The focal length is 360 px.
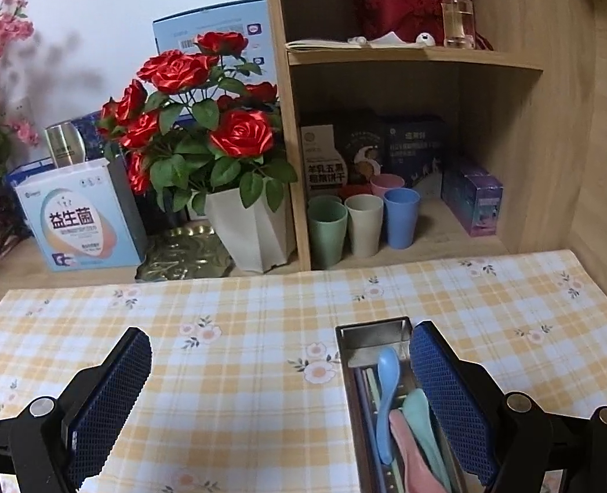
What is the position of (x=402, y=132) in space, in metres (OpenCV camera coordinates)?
(0.228, -0.256, 0.764)

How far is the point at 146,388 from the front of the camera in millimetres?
419

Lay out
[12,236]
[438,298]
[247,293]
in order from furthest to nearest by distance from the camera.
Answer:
[12,236], [247,293], [438,298]

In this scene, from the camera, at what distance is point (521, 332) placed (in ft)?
1.451

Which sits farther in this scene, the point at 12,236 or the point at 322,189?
the point at 12,236

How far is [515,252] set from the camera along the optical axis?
620mm

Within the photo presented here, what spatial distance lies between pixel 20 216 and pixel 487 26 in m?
1.347

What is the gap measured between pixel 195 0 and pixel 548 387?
0.996 metres

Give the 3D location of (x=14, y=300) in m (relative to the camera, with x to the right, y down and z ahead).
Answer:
(-0.624, 0.124, 0.588)

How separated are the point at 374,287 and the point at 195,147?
1.135 ft

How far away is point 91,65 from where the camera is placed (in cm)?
73.6

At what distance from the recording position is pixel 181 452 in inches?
13.42

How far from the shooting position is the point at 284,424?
372 mm

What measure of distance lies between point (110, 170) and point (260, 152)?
361 mm

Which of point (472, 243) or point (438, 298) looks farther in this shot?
point (472, 243)

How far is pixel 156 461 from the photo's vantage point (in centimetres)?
32.8

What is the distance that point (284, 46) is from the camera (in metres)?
0.423

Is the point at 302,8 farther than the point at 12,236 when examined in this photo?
No

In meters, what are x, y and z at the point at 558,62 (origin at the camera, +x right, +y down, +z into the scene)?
(0.423, -0.292, 0.415)

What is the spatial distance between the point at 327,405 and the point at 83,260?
640 mm

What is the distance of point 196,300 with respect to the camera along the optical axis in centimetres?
57.3

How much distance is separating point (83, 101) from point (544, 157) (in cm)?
108.1

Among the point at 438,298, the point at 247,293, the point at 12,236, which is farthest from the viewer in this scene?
the point at 12,236
